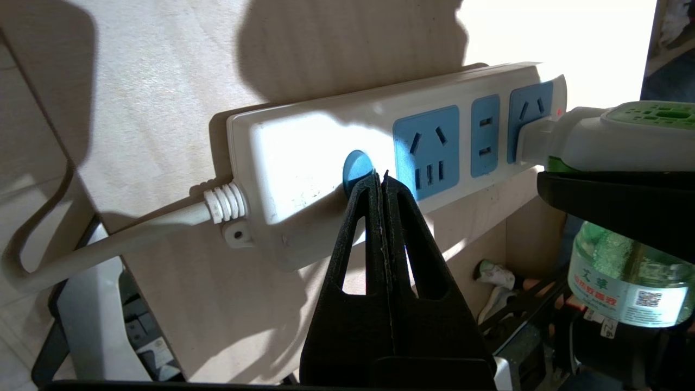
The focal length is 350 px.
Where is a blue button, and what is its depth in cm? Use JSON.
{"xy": [356, 165], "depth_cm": 14.1}
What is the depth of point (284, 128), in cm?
12.3
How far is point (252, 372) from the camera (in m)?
0.17
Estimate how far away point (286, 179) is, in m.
0.13
